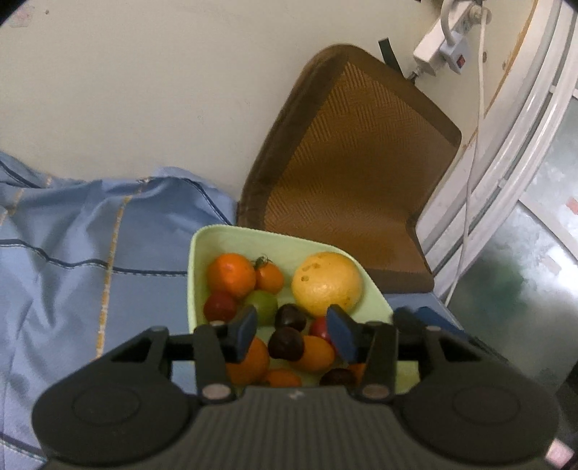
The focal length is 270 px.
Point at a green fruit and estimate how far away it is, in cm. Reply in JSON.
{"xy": [263, 300], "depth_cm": 20.9}
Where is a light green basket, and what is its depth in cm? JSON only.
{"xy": [288, 252], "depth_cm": 26.0}
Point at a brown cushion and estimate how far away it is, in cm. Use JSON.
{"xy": [352, 160], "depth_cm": 34.3}
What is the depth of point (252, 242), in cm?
24.1
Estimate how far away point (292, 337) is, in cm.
17.6
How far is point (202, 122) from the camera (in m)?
0.260
